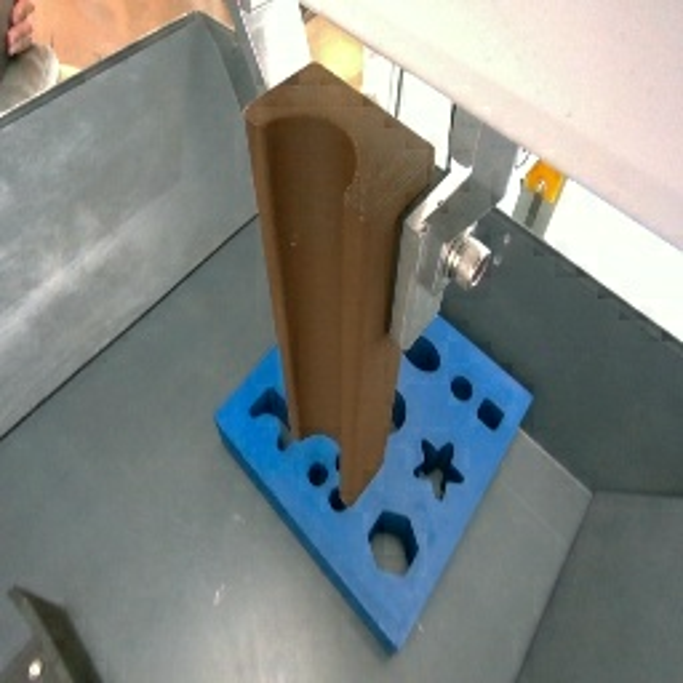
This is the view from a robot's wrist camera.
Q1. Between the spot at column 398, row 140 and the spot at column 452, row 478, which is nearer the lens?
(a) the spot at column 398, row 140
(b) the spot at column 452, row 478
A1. (a)

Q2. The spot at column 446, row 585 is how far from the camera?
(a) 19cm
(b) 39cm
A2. (b)

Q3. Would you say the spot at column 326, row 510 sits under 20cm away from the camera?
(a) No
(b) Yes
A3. (a)

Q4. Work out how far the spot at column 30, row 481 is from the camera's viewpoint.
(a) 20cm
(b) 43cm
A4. (b)

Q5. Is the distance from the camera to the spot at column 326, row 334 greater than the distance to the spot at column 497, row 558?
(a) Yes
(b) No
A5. (b)

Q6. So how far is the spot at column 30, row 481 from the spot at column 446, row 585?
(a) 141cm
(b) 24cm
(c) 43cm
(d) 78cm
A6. (c)

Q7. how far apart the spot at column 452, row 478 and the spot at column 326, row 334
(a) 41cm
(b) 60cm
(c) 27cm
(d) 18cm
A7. (c)

